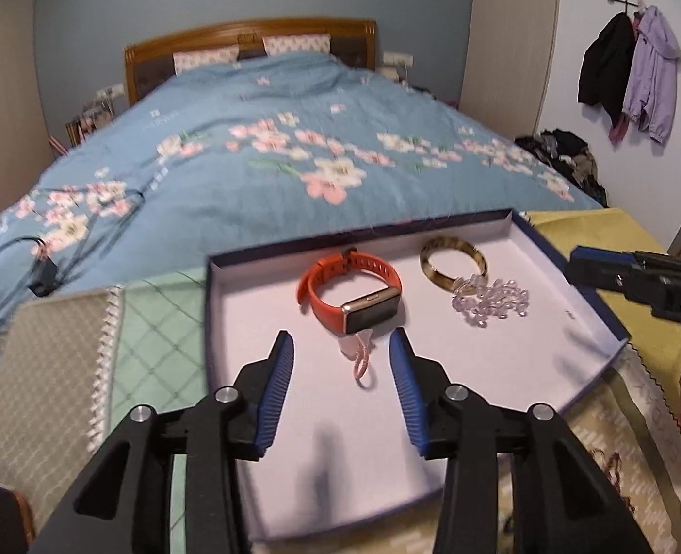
Point (x=394, y=46): more than 100 cm from the lens or not? Return JSON.
=> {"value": true}
What's the z-distance of point (x=260, y=320) from the camera (cm)? Return JSON.
=> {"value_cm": 20.0}
Compare the depth of point (x=452, y=99) and point (x=454, y=245); which is closer to the camera? Return JSON.
=> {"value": "point (x=454, y=245)"}
How far does the camera sit from point (x=541, y=352) (cm)? Return JSON.
=> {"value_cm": 18.5}
depth from camera for point (x=234, y=52)
Answer in cm. Return JSON.
=> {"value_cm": 141.2}
